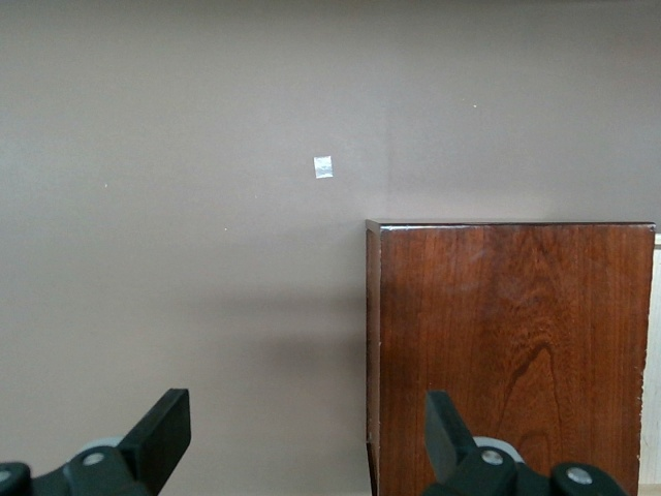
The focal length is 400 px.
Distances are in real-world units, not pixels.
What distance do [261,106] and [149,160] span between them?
179 mm

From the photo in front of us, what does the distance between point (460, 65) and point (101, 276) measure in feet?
1.962

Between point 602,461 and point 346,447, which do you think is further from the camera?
point 346,447

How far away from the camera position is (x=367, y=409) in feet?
1.966

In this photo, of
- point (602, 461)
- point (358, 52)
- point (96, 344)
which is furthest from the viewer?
point (96, 344)

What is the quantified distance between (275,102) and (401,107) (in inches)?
6.98

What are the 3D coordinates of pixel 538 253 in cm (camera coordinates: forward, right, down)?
(37.1, 19.1, 0.1)

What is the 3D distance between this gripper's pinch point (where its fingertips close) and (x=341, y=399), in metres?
0.465

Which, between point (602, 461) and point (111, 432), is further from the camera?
point (111, 432)

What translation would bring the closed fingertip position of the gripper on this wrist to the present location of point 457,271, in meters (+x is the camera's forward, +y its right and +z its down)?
(0.208, 0.125, -0.045)

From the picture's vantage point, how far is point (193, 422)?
60.6cm

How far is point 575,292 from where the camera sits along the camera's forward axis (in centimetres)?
37.4

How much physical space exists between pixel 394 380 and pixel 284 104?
396 millimetres

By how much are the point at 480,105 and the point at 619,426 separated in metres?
0.421

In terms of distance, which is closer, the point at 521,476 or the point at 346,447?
the point at 521,476

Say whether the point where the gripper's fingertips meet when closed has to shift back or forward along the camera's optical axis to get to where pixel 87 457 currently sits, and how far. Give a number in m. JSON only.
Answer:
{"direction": "back", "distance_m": 0.058}

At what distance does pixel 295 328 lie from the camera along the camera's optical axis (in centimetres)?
59.2

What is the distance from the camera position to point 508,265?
1.221ft

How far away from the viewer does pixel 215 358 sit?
1.958ft

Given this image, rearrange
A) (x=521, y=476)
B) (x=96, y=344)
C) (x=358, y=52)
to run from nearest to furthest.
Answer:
1. (x=521, y=476)
2. (x=358, y=52)
3. (x=96, y=344)

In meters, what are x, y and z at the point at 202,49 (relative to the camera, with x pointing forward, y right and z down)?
(0.554, -0.182, -0.284)

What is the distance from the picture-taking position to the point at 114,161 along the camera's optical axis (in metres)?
0.570

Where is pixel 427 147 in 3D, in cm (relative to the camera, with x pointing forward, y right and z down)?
(56.8, 13.3, -14.9)

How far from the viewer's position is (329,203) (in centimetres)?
57.5

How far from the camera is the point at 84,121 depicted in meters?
0.565

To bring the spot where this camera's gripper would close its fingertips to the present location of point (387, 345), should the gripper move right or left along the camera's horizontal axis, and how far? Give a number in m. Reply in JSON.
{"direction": "right", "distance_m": 0.062}

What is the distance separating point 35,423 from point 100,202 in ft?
1.166
